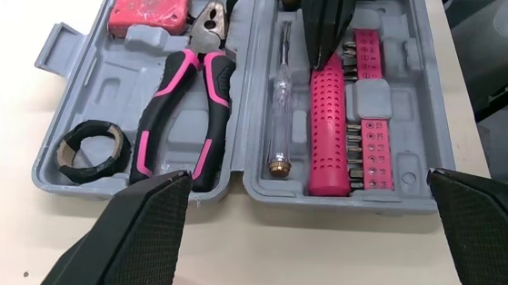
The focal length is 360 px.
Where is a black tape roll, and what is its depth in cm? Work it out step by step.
Location: (89, 129)
Opposite edges: (56, 160), (126, 139)
Size in pixels = √((126 - 56)² + (160 - 139)²) = 73 px
Real size ≈ 4.3 cm
Distance from the camera = focal length × real size / size in pixels = 360 × 4.3 / 73 = 21.2 cm
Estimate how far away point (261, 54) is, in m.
0.246
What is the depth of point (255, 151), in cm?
21.1
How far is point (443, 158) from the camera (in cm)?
21.0
